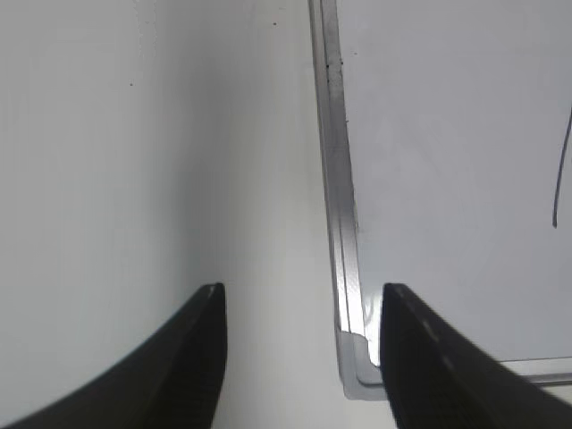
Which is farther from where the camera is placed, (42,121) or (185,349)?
(42,121)

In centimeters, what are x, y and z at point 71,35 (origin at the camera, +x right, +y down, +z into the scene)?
(-15.8, -12.2, 32.8)

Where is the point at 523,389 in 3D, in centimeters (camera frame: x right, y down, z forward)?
(3.8, 3.0, 7.0)

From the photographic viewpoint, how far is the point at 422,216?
30.8cm

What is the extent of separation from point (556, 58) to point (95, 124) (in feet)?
1.083

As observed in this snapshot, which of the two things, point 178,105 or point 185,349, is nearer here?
point 185,349

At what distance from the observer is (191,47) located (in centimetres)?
32.4

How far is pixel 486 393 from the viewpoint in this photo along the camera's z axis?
6.9 cm

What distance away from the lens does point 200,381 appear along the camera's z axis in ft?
0.311

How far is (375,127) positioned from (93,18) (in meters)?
0.222

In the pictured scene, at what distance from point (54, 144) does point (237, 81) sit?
0.467 feet

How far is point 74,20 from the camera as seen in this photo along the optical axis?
32.8cm

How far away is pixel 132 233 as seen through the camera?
32.1cm

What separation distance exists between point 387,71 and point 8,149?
0.282m

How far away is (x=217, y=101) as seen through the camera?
0.321 meters

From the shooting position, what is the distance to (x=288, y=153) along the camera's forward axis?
0.317 meters

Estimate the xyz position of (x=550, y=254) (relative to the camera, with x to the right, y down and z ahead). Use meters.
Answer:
(0.180, 0.037, 0.302)

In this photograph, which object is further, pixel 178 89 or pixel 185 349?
pixel 178 89

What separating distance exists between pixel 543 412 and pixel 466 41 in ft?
0.979

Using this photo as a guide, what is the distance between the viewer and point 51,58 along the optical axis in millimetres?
328

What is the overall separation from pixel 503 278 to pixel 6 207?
358 mm
